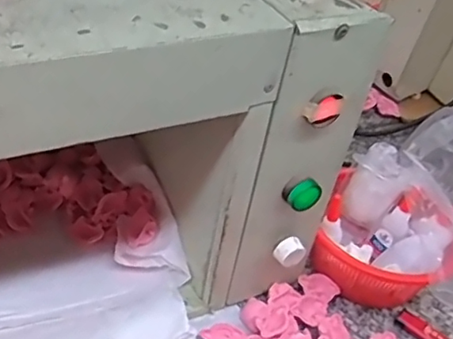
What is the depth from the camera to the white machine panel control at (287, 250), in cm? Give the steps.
Opposite edges: (277, 262), (301, 242)
Physical size parallel to the image plane ≈ 2.7 cm
Size in the image = √((301 - 277)² + (262 - 242)²) = 31 px
Focal length ≈ 570 px
Distance = focal length × physical size / size in the image = 570 × 2.7 / 31 = 49.6 cm
